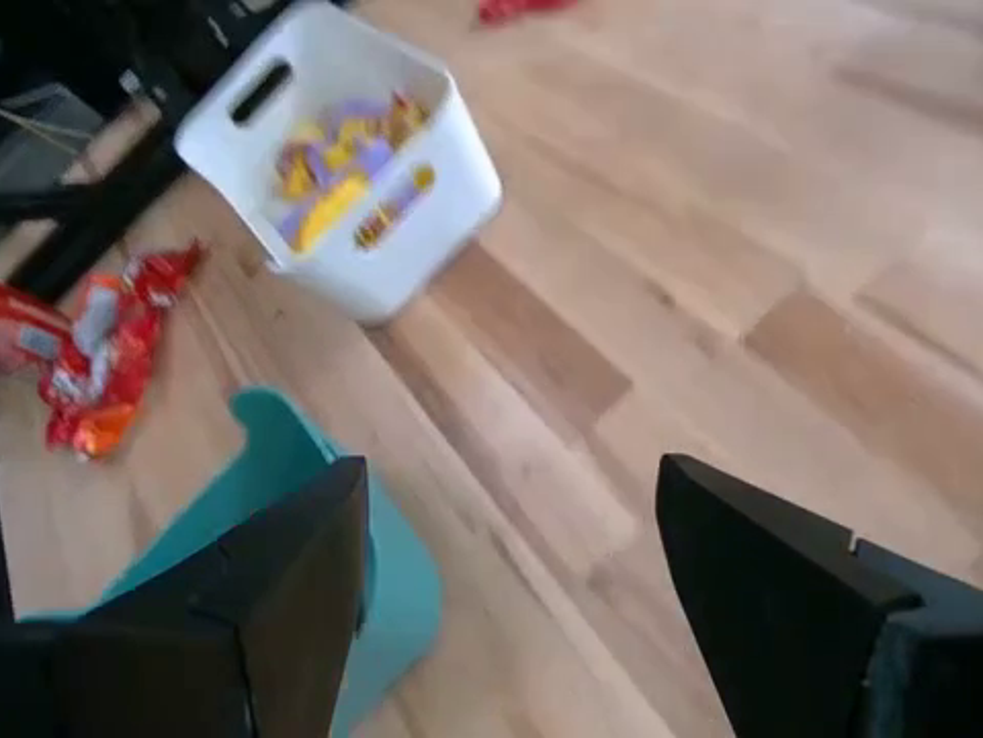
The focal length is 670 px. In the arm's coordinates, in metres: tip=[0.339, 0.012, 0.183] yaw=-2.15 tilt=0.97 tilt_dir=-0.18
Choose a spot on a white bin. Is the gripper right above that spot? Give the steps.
White bin: at (349, 60)
Spot straight below the gripper: (732, 629)
Offset right in the image ≈ -0.166 m
Offset up in the image ≈ 0.363 m
Image right, in the arm's axes = (cos(yaw), sin(yaw)) = (cos(-2.15), sin(-2.15)) = (-0.547, -0.837)
Image up, in the arm's axes = (-sin(yaw), cos(yaw)) = (0.837, -0.547)
Move = offset right * image right + offset up * image up = -0.166 * (-0.547, -0.837) + 0.363 * (0.837, -0.547) = (0.395, -0.060) m
New position = tip + move = (0.339, 0.012) + (0.395, -0.060) = (0.734, -0.048) m
Length of the move = sqrt(0.395^2 + (-0.060)^2) = 0.400 m
Lined up (within 0.02 m)? 0.400 >= 0.02, so no
